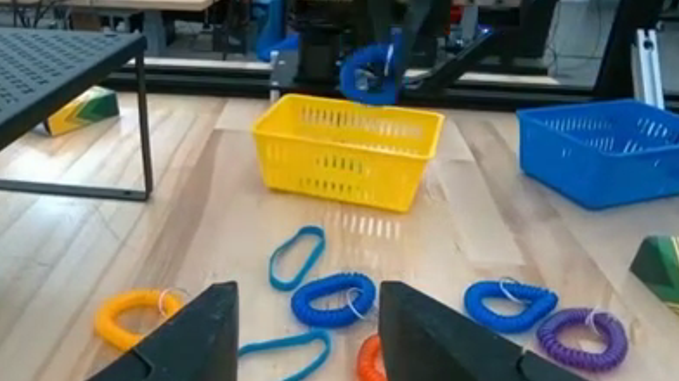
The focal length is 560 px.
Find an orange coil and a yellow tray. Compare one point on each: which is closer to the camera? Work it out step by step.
Orange coil: pixel (373, 380), depth ~ 29.8 cm
Yellow tray: pixel (347, 153), depth ~ 44.7 cm
Depths: 29.8 < 44.7
Closer to the camera: orange coil
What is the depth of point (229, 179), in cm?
51.9
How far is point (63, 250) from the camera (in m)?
0.411
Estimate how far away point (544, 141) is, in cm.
50.7
